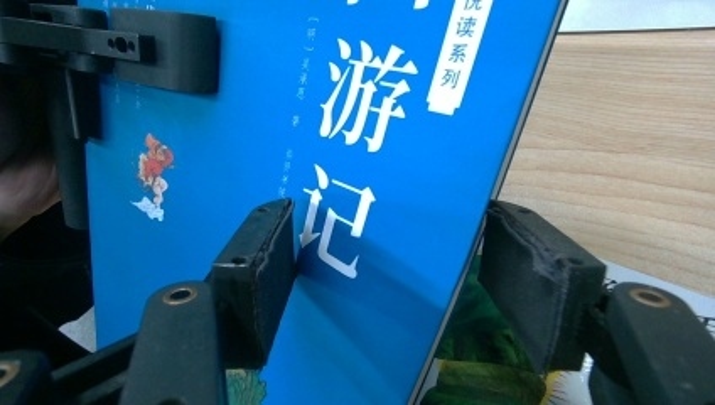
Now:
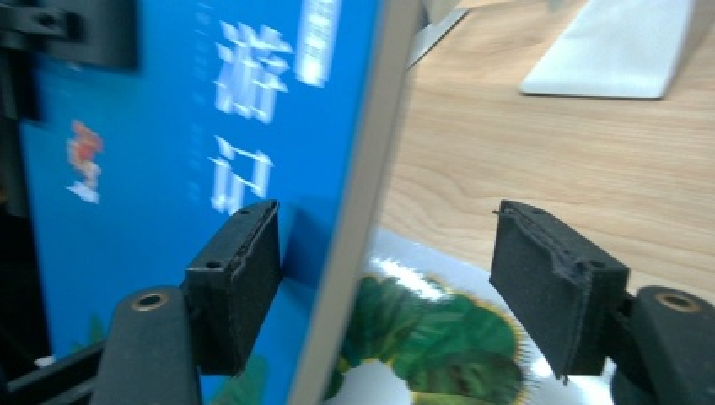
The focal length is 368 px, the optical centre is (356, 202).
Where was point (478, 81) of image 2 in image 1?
hidden
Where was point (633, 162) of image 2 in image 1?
[687, 103]
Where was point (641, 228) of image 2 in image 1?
[698, 177]
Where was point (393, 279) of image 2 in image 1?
hidden
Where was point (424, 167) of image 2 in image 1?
hidden
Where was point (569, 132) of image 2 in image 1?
[607, 73]
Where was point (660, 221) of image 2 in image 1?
out of view
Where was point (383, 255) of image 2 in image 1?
hidden
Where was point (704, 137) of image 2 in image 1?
out of view
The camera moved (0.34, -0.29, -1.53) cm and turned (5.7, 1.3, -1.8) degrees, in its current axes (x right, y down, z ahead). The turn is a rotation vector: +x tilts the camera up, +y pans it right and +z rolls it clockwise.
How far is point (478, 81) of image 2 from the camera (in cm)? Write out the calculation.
Match in image 1: hidden, so can't triangulate
Estimated depth ≈ 28.8 cm
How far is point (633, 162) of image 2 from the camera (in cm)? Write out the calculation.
Match in image 1: (687, 103)
Lens distortion: small
Corrected for the turn = (687, 103) rotated by (-5.7, -1.3, 1.8) degrees = (668, 153)
Disparity in x = 668 - 633 = 35 px
Pixels from centre = 668 - 356 = 312 px
Depth = (focal length * move right - pixels from centre * move ahead) / disparity = (368 * 0.34 - 312 * (-1.53)) / 35 = (125.12 - (-477.36)) / 35 = 602.48 / 35 = 17.2 cm
